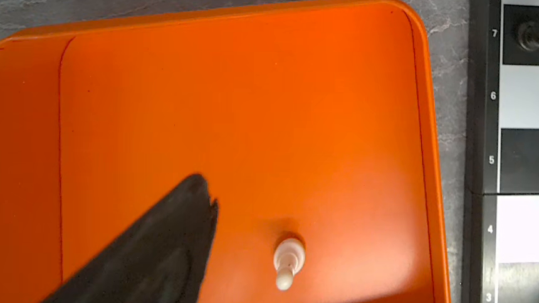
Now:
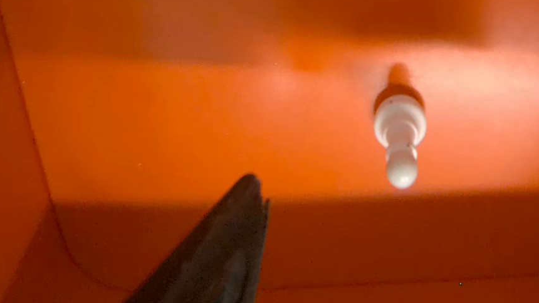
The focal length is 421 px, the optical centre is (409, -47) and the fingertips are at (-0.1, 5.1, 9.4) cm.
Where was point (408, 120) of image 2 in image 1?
[293, 252]
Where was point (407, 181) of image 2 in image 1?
[286, 285]
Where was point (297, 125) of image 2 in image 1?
[229, 264]
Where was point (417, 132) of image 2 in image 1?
[298, 260]
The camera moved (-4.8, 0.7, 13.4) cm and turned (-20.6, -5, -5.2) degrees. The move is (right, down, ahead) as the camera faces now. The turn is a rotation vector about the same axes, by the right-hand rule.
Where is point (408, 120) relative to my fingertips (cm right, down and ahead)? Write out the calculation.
Same point in image 1: (293, 252)
Lens distortion: small
With the camera's turn undone = (293, 252) rotated by (20.6, 5, 5.2) degrees = (331, 53)
Shift in x = 331 - 408 = -77 px
Pixels from centre = 331 - 409 = -78 px
Depth = (focal length * move right - pixels from centre * move ahead) / shift = (421 * (-4.8) - (-78) * 13.4) / (-77) = (-2020.8 - (-1045.2)) / (-77) = -975.6 / (-77) = 12.7 cm
Right of the camera ~ 0.0 cm
Down from the camera ~ 4.6 cm
Offset = (right, down, depth) - fingertips = (0.0, 4.6, 12.7) - (-0.1, 5.1, 9.4) = (0.1, -0.5, 3.3) cm
Between the fingers? no
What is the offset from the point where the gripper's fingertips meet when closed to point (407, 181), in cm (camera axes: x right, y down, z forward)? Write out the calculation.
Same point in image 1: (286, 285)
Lens distortion: small, but non-square pixels can throw off triangulation
Depth ~ 10.7 cm
Right of the camera ~ 0.0 cm
Down from the camera ~ 5.4 cm
Offset = (right, down, depth) - fingertips = (0.0, 5.4, 10.7) - (-0.1, 5.1, 9.4) = (0.1, 0.3, 1.3) cm
Between the fingers? maybe
